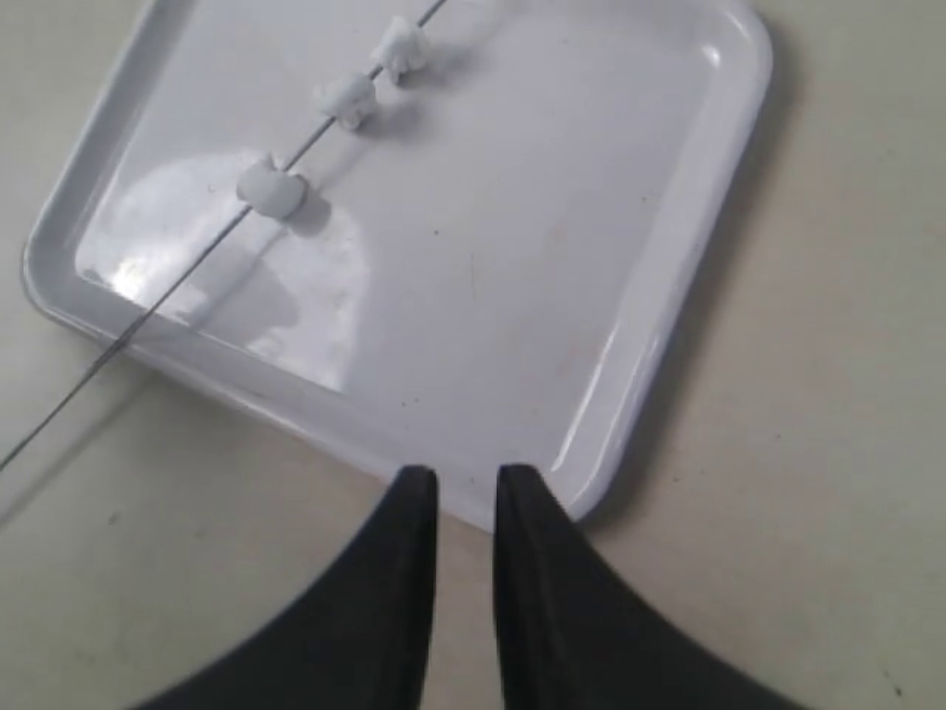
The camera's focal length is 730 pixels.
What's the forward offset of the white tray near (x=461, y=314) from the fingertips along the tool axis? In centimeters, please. The approach depth from the fingertips to the white tray near (x=461, y=314) is about 13.8 cm.
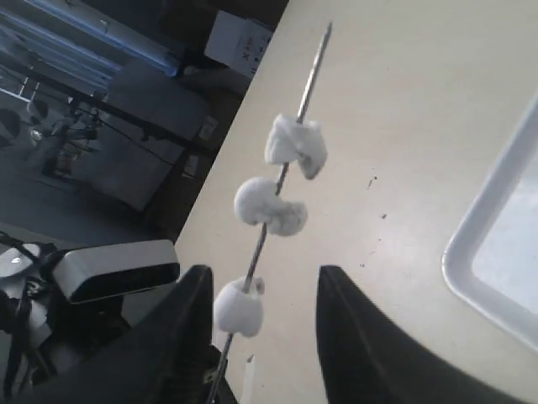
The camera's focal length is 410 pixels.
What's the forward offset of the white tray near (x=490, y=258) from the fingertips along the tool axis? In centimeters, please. The approach depth from the fingertips to the white tray near (x=490, y=258) is about 15.7 cm.
